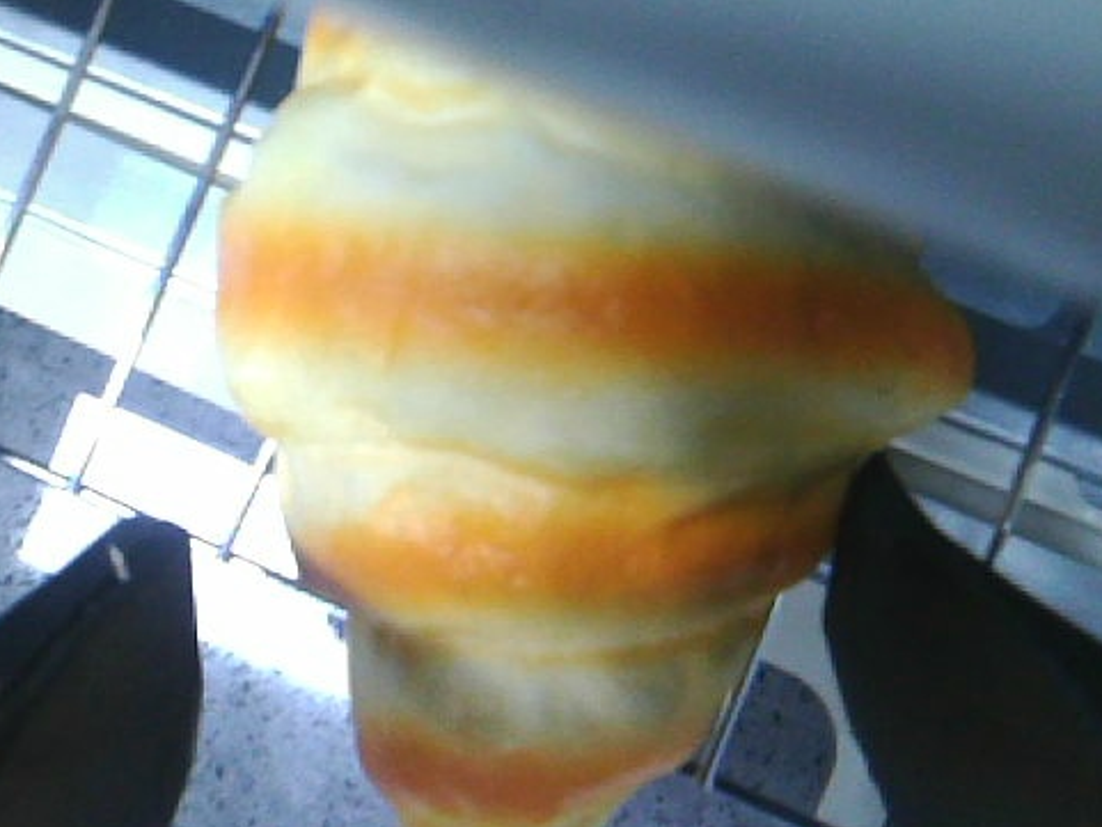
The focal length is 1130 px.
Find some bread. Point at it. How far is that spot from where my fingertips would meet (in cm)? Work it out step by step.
Where the fingertips would meet: pixel (512, 592), depth ≈ 11.7 cm
Bread: pixel (573, 376), depth ≈ 10.8 cm
Ahead = object depth − fingertip depth = 10.8 − 11.7 = -0.9 cm
Right of the fingertips ≈ 0.6 cm
Down from the fingertips ≈ -2.3 cm
Straight-line distance = √(ahead² + right² + down²) = √((-0.9)² + 0.6² + (-2.3)²) = 2.5 cm
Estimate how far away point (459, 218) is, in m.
0.110
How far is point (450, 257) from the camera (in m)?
0.110
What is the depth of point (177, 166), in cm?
19.3
